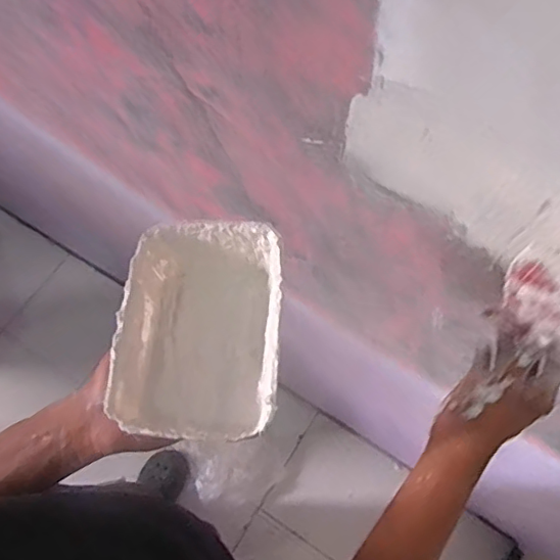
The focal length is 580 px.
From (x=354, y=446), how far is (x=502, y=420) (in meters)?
1.170

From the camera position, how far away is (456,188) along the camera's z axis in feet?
1.505

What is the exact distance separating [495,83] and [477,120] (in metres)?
0.037

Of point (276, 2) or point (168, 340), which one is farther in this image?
point (168, 340)

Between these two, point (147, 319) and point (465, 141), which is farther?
point (147, 319)

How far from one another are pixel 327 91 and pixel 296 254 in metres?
0.323

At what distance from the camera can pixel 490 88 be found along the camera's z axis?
0.353m

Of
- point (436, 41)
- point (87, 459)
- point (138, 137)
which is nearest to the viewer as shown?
point (436, 41)

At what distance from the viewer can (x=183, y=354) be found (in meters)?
0.466

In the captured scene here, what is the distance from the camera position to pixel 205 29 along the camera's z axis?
0.467 m

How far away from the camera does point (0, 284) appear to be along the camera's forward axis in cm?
179.2

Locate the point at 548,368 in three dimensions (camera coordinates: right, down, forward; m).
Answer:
(0.232, 0.076, 0.499)

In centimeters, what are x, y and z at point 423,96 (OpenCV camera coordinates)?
(9.9, -12.6, 39.6)

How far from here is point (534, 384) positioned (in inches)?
19.54

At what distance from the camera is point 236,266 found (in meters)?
0.499

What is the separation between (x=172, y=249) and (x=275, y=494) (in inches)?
49.64

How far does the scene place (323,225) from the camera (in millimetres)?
648

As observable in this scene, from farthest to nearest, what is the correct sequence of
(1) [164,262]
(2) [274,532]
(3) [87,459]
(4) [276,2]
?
(2) [274,532]
(1) [164,262]
(3) [87,459]
(4) [276,2]

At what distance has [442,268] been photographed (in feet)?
1.836

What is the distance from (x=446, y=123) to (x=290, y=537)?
139.7cm

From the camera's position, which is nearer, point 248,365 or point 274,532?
point 248,365

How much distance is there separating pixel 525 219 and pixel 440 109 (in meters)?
0.113

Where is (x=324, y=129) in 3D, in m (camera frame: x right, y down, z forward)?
(0.038, -0.128, 0.491)
